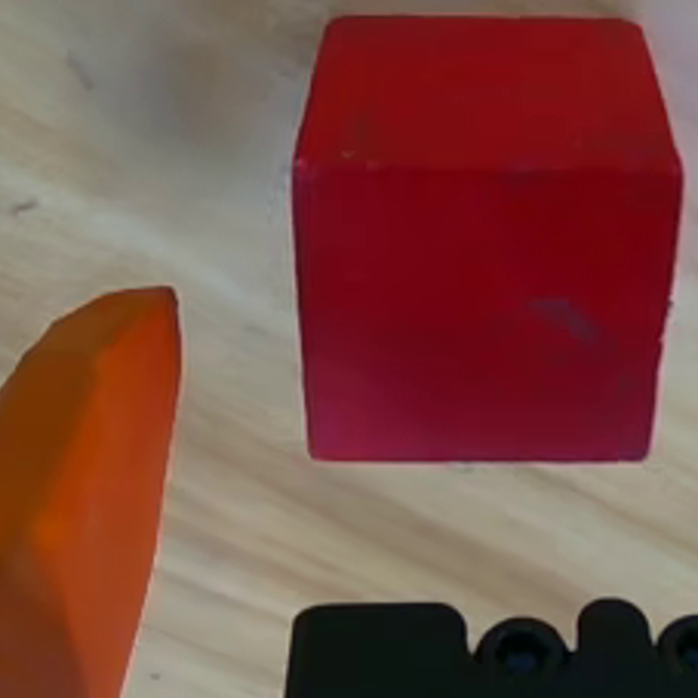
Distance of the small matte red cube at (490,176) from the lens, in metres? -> 0.122 metres.
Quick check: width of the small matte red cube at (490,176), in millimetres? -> 39 millimetres.
